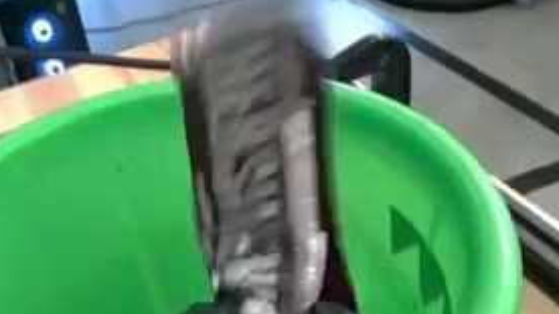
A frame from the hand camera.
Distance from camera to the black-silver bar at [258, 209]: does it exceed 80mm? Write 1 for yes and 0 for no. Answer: 1
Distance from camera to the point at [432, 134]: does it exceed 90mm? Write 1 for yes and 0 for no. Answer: 1
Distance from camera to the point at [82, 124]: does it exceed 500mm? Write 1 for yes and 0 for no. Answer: 0
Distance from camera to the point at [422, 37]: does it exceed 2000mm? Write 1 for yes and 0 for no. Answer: 1
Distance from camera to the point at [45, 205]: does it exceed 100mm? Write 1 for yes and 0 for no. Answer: 1
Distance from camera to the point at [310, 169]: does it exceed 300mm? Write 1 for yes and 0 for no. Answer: 0
